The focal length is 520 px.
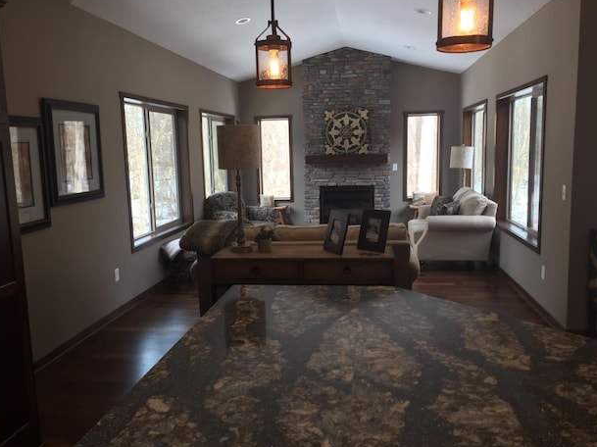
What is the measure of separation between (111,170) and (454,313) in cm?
374

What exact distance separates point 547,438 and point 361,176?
7.98 metres

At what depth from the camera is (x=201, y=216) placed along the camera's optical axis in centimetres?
723

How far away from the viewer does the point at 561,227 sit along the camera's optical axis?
4049 millimetres

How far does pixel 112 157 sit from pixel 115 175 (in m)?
0.17

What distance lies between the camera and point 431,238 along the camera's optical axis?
6.35 meters

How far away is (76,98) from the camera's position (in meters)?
4.15

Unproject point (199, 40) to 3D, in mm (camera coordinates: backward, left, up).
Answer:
(-6055, 1149, 2123)

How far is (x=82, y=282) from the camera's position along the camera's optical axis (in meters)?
4.23

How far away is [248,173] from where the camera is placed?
9289mm

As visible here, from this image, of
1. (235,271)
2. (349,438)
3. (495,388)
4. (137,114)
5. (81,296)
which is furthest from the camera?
(137,114)

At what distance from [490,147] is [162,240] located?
13.8ft

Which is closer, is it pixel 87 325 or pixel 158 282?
pixel 87 325

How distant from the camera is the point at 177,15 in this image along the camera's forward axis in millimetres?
5032

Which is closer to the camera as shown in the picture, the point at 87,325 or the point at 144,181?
the point at 87,325

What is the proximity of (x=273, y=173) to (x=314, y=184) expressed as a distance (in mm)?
825

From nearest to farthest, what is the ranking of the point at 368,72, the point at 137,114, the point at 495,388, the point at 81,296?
the point at 495,388 < the point at 81,296 < the point at 137,114 < the point at 368,72

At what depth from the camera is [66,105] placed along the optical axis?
3.93 meters

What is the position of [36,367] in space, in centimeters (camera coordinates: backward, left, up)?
(-362, 181, -99)

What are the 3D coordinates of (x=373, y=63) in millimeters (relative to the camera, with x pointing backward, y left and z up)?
(-8685, -1246, 2679)

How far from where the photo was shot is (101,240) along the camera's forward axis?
452cm

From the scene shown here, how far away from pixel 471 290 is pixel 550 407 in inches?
180

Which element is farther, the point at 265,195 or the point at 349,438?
the point at 265,195
